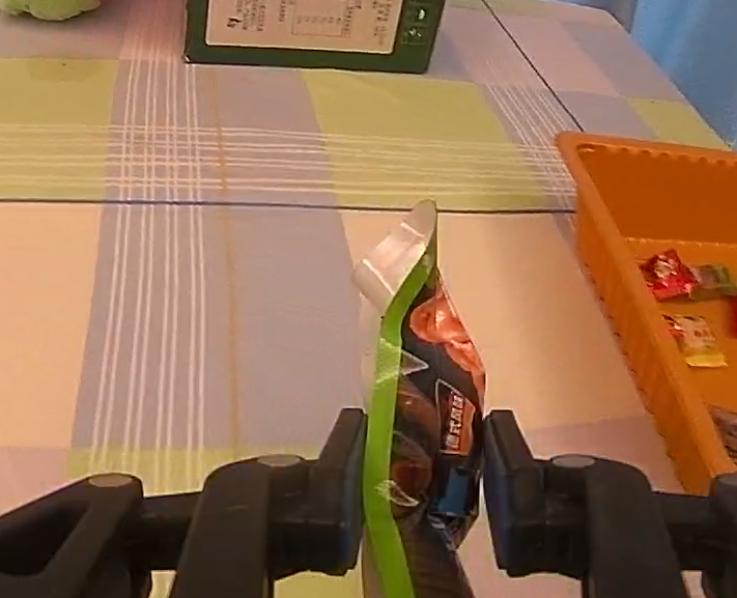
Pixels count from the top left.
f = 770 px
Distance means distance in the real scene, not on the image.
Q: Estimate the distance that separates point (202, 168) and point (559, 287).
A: ~0.241 metres
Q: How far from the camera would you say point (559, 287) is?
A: ~0.473 metres
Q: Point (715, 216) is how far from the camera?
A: ~0.522 metres
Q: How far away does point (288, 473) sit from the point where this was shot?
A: ~0.107 metres
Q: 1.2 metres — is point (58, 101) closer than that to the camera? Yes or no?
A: yes
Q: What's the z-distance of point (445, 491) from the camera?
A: ~0.144 metres
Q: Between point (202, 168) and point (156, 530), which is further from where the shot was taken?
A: point (202, 168)
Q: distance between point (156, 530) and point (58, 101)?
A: ~0.501 metres
